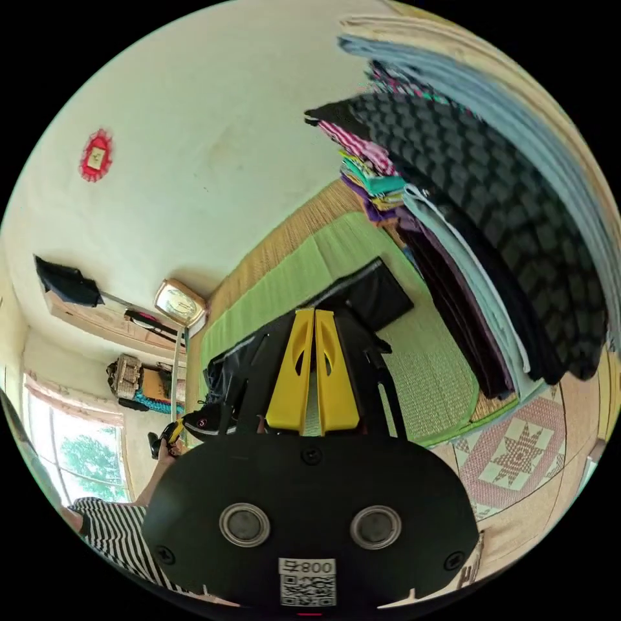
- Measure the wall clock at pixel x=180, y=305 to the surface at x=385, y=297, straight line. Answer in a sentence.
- It comes to 1.063 metres.
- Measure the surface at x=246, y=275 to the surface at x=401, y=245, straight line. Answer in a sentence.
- It comes to 0.617 metres.
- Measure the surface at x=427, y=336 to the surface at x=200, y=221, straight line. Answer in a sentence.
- It comes to 0.846 metres.
